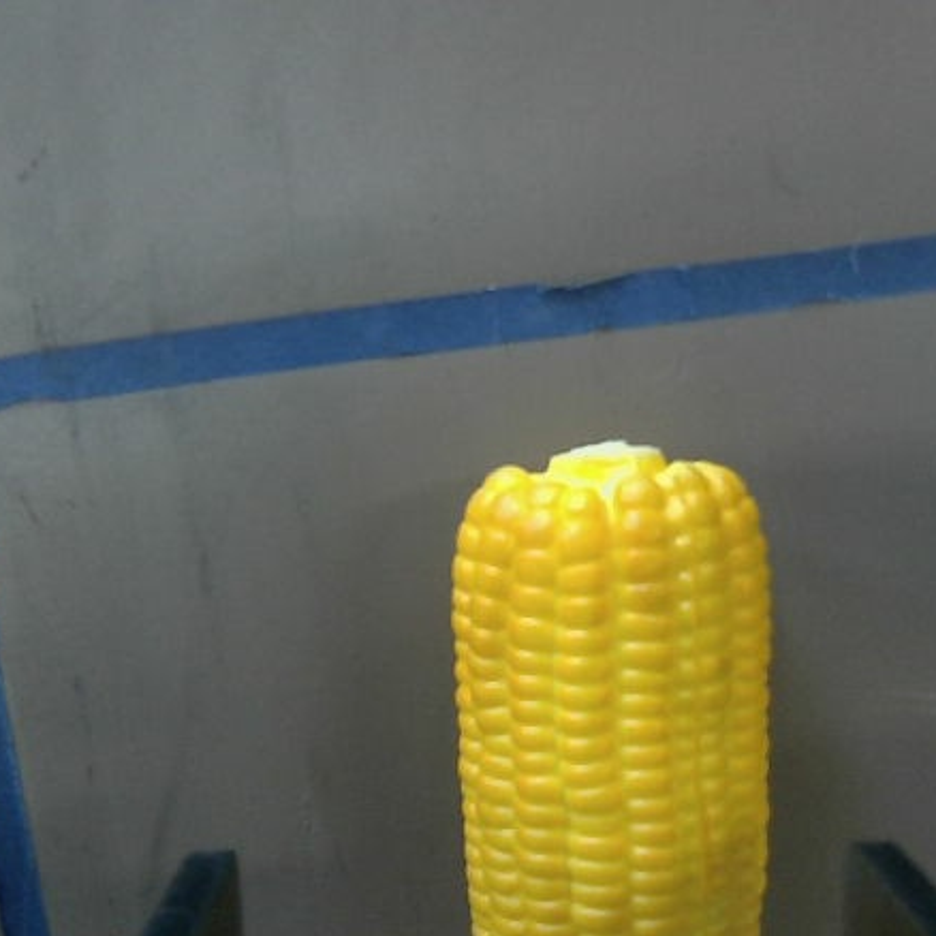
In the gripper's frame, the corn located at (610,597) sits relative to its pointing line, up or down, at 47 millimetres up.
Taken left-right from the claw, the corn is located 10 millimetres to the right.
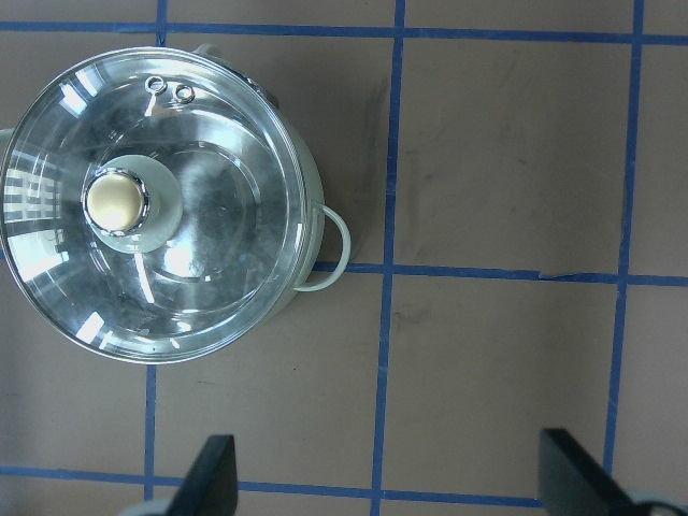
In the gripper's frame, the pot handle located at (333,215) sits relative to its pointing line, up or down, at 70 millimetres up.
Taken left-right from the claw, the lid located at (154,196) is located 142 millimetres to the left.
